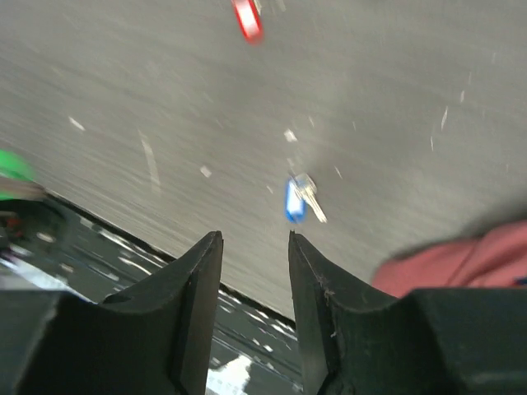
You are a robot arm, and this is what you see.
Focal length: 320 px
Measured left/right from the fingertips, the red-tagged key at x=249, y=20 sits eight millimetres to the left.
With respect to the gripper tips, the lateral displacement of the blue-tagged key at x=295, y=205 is forty-two millimetres to the right.
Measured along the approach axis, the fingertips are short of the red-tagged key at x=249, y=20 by two hundred ninety-three millimetres.
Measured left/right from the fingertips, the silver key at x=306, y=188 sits fifty-four millimetres to the right.
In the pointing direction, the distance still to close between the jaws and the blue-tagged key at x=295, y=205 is one hundred forty-four millimetres.
